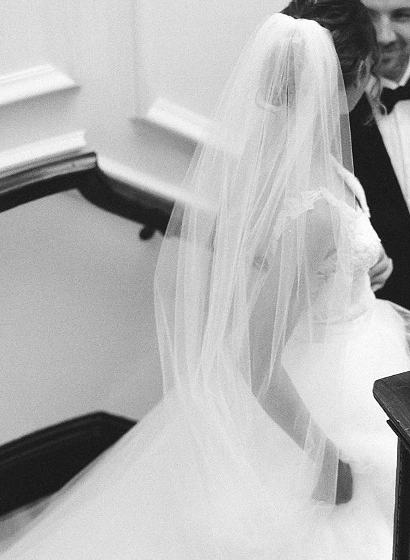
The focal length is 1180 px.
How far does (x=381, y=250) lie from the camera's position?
2.57 metres

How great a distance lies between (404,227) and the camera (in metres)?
2.88

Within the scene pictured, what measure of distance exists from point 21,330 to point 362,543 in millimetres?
1244

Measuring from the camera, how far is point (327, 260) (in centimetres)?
244

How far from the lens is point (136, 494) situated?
2679mm

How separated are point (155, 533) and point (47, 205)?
3.23ft

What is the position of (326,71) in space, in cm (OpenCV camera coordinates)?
(24, -41, 233)

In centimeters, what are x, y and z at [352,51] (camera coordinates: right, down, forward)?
(30, -46, 241)

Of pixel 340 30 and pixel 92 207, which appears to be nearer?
pixel 340 30

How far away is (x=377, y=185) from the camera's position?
2.84m

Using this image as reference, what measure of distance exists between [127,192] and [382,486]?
112 centimetres

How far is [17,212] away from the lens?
10.2ft

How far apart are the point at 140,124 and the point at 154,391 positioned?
82 cm

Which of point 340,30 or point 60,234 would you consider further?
point 60,234

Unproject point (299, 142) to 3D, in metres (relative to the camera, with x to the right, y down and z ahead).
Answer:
(0.19, -0.27, 2.35)

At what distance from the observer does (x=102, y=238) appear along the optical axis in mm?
3267

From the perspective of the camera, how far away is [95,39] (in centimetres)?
302

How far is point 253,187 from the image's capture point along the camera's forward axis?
2386mm

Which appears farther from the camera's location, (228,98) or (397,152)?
(397,152)

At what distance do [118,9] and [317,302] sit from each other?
1016mm

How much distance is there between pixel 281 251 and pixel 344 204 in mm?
179
